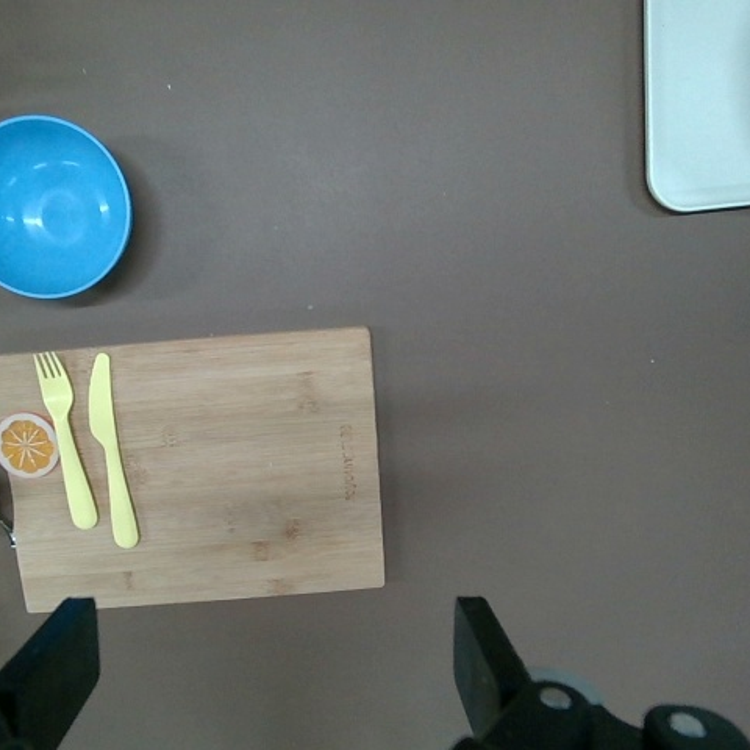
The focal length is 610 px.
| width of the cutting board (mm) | 323 |
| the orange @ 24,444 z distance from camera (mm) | 523 |
